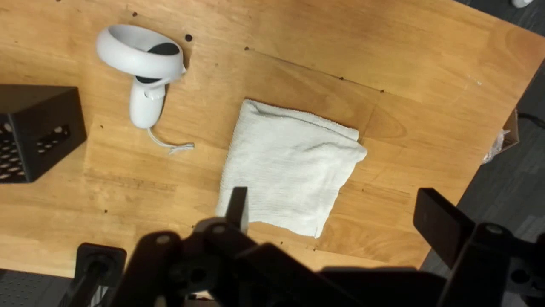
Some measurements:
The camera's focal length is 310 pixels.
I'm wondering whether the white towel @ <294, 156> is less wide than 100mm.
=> nope
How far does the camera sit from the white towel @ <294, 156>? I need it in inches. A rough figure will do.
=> 19in
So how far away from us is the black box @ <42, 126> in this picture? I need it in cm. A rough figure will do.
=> 34cm
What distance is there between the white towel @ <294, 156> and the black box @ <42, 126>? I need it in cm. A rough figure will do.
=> 32cm
